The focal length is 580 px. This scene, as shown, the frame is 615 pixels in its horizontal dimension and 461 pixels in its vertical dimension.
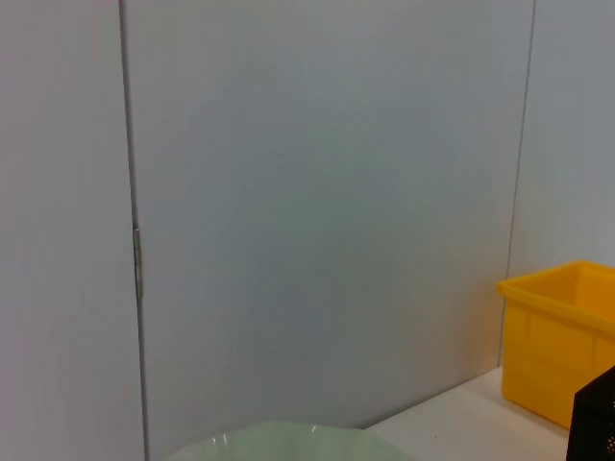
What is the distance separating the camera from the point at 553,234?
0.660 meters

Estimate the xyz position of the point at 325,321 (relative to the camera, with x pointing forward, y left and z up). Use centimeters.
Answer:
(47.6, -2.0, -7.2)

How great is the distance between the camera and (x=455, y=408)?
561mm

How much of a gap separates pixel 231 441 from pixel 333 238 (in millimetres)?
168

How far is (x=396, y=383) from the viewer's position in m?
0.544

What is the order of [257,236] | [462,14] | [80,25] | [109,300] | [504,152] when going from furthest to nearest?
[504,152] > [462,14] > [257,236] > [109,300] > [80,25]

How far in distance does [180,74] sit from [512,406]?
0.434 meters

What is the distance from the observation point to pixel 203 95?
372mm

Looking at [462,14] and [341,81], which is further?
[462,14]

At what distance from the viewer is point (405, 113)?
481mm

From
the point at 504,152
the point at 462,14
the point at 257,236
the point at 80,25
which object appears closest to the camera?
the point at 80,25

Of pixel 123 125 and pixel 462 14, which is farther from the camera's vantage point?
pixel 462 14

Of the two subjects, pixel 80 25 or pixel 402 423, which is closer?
pixel 80 25

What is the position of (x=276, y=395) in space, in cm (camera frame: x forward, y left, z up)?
(46.0, 1.9, -12.7)

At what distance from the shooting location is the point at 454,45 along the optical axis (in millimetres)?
501

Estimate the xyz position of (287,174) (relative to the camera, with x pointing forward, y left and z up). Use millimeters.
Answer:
(423, 9, 43)

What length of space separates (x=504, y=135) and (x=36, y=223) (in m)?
0.428

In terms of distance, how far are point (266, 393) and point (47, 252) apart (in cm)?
20.1

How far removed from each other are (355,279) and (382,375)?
105 millimetres

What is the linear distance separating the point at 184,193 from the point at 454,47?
0.273 m

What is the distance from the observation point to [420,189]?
20.12 inches

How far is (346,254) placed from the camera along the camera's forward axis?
0.474m

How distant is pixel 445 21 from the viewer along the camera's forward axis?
0.489 metres
